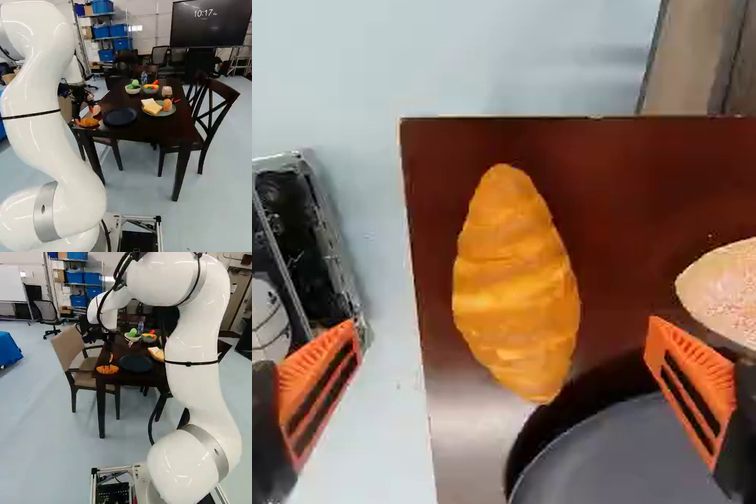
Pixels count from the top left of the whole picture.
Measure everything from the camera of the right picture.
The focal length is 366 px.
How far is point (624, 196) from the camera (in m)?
0.200
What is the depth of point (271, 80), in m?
0.866
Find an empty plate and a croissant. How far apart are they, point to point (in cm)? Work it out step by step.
Empty plate: at (632, 503), depth ≈ 28.5 cm
Croissant: at (518, 280), depth ≈ 17.2 cm
Gap across the image ≈ 20.7 cm
Depth gap = 28.5 − 17.2 = 11.3 cm
Straight-line distance = √(gap across the image² + depth gap²) = √(20.7² + 11.3²) = 23.6 cm
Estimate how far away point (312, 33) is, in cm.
83.2
